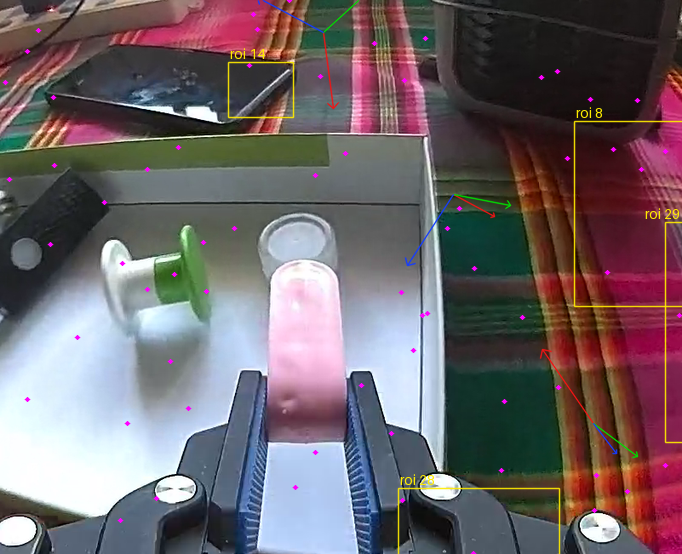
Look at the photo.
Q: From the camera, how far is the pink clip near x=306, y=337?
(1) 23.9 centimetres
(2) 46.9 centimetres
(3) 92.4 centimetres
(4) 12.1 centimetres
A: (4)
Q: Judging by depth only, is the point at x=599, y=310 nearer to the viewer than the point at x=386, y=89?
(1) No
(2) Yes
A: (2)
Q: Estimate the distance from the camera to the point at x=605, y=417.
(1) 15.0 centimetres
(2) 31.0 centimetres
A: (1)
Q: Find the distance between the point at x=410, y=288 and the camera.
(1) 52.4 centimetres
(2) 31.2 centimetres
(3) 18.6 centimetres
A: (3)
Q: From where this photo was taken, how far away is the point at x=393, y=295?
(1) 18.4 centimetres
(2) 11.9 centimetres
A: (1)
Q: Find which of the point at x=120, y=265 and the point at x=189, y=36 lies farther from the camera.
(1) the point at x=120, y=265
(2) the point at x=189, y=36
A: (2)
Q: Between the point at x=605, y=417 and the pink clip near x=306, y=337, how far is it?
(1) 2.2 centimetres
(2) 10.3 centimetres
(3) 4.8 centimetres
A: (2)
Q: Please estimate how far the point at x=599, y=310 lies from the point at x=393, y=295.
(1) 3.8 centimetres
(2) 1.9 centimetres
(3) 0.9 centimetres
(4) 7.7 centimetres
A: (4)
